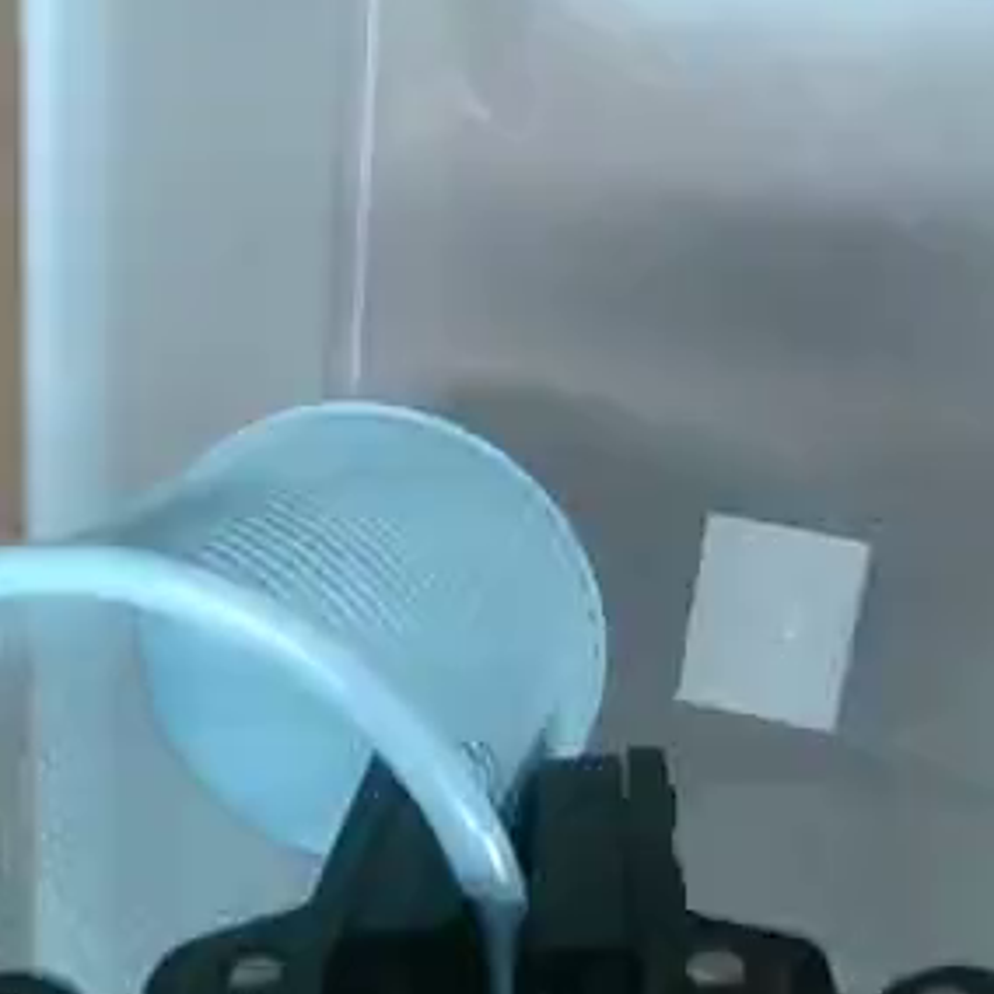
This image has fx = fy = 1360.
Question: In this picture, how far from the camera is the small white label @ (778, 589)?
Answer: Around 299 millimeters

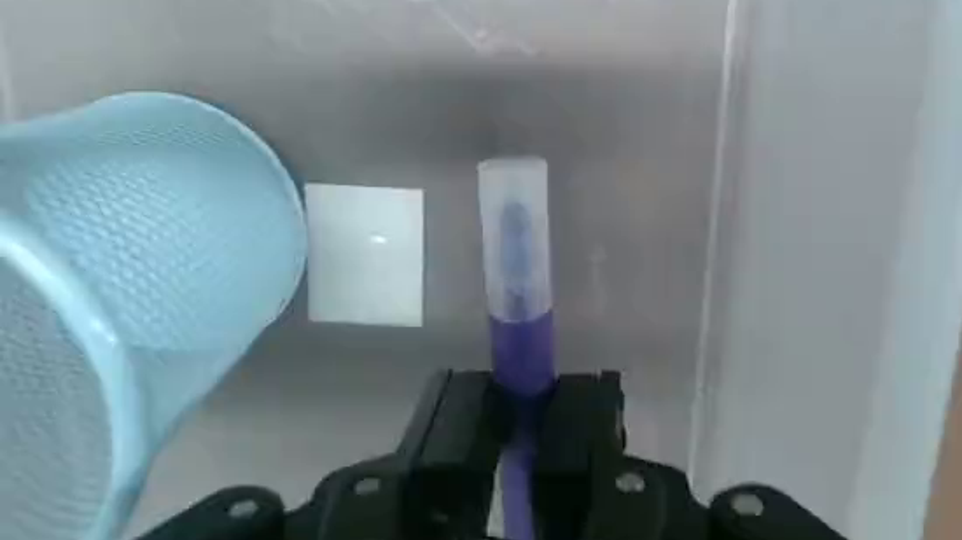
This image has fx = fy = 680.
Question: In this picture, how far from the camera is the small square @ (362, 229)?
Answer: Around 207 millimeters

